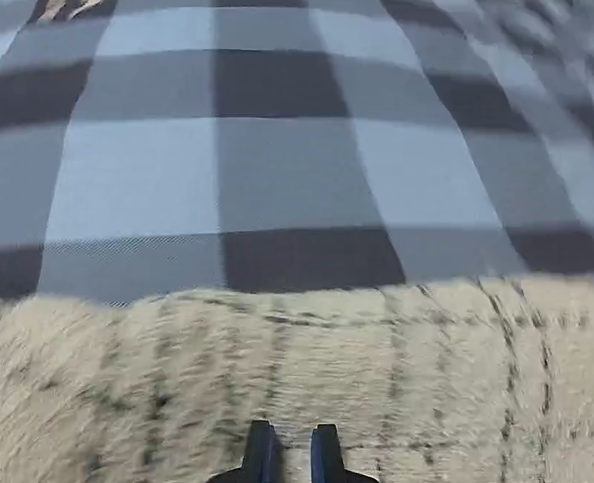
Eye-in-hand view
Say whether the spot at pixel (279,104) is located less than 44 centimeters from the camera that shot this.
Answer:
Yes.
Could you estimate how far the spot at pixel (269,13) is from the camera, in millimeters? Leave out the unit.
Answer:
334
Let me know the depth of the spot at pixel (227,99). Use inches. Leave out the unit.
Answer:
10.1
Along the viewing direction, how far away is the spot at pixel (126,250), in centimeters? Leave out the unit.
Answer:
18.3
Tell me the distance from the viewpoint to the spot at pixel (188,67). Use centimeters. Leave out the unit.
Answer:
27.1
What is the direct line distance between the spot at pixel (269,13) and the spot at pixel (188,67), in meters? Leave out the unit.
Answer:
0.107
